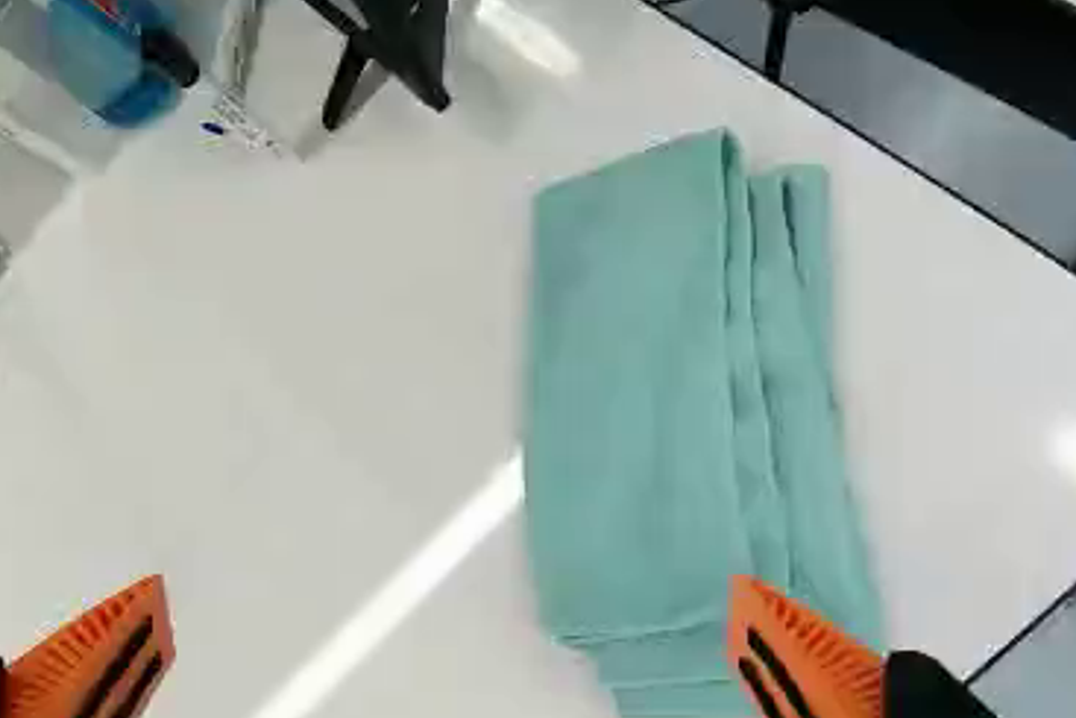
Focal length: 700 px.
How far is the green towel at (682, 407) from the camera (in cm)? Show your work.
Actual size ~ 25.7 cm
Opposite edges: (651, 149), (720, 717)
Apparent size = sqrt((720 - 651)**2 + (717 - 149)**2) = 572 px
Distance from the camera = focal length * actual size / apparent size = 700 * 25.7 / 572 = 31.5 cm
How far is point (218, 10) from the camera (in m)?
0.467
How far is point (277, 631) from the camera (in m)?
0.402
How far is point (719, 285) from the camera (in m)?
0.302
